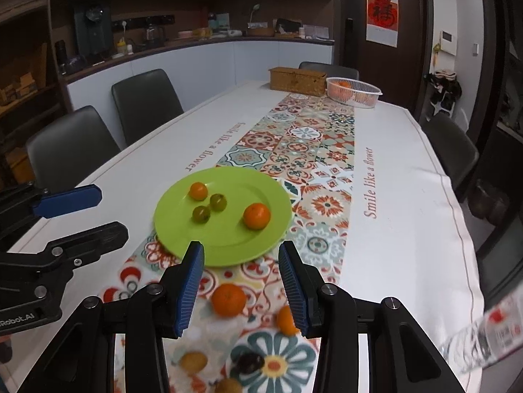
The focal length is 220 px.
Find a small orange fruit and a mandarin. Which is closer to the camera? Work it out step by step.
Small orange fruit: pixel (198, 191), depth ≈ 37.5 cm
Mandarin: pixel (256, 216), depth ≈ 31.4 cm
Compare the depths: 31.4 < 37.5
Closer to the camera: mandarin
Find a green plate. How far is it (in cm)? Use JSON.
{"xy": [231, 241], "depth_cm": 31.4}
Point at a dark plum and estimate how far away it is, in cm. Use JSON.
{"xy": [250, 361], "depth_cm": 17.1}
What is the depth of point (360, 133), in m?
0.59
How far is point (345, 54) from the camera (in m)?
1.77
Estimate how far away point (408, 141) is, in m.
0.56
